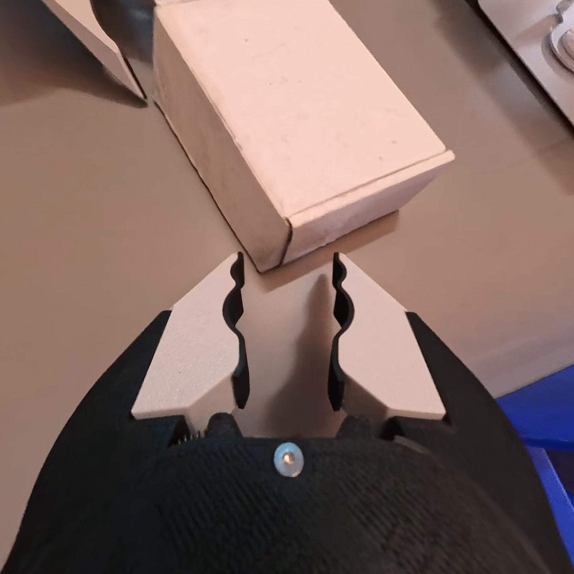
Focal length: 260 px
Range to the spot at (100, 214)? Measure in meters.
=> 0.159 meters.
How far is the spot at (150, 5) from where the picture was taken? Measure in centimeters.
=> 20.9 centimeters.
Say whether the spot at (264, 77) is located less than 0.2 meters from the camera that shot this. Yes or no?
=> Yes.
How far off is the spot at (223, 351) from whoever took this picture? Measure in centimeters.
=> 7.7 centimeters.
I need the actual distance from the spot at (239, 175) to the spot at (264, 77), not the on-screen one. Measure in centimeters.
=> 5.6 centimeters.
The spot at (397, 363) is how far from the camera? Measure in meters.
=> 0.074 meters.
